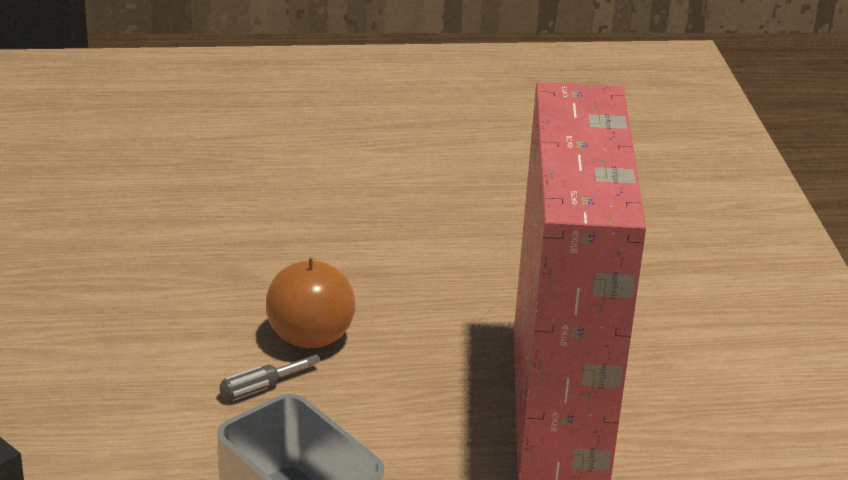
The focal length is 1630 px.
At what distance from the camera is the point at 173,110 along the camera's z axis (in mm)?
1489

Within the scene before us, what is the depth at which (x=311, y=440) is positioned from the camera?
1053mm

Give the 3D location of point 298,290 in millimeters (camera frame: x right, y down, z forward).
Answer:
(-90, 36, 1161)

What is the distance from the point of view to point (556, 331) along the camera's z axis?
1002mm

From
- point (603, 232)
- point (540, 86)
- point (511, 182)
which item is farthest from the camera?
point (511, 182)

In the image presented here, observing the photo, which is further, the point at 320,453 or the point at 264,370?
the point at 264,370

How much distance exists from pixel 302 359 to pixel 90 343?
15.9 centimetres

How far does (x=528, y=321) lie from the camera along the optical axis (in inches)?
41.68

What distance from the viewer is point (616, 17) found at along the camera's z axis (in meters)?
3.762

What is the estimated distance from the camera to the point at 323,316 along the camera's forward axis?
1161 mm

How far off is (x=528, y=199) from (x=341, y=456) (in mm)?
229

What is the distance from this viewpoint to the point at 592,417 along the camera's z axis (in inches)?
40.87

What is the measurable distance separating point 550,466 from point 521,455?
21mm

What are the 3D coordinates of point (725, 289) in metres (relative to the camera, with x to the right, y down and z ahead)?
(0.238, 0.039, 1.284)

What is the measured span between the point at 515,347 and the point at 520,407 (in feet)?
0.331

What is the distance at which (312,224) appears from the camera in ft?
4.387

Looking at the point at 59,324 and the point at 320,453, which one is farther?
the point at 59,324

